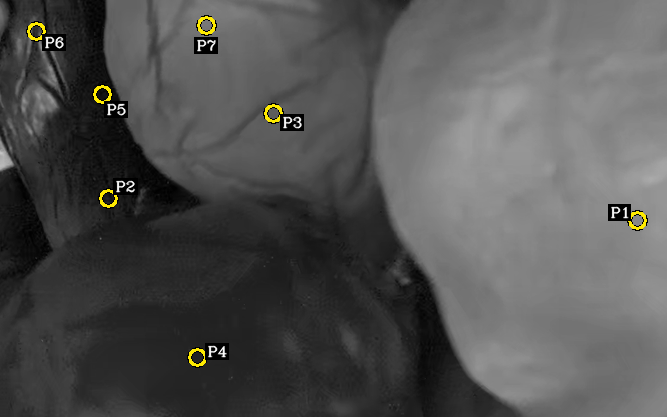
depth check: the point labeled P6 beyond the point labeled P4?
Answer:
Yes.
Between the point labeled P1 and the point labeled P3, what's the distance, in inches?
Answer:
Around 1.9 in.
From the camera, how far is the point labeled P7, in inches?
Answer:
Around 3.5 in.
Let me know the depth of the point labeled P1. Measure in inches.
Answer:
Around 2.7 in.
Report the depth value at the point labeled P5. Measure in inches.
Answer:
Around 4.0 in.
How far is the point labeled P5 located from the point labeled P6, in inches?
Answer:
Around 0.6 in.
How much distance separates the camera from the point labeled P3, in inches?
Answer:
Around 3.6 in.
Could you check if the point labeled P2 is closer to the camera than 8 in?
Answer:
Yes.
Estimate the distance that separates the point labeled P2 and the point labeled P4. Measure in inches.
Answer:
Around 1.9 in.
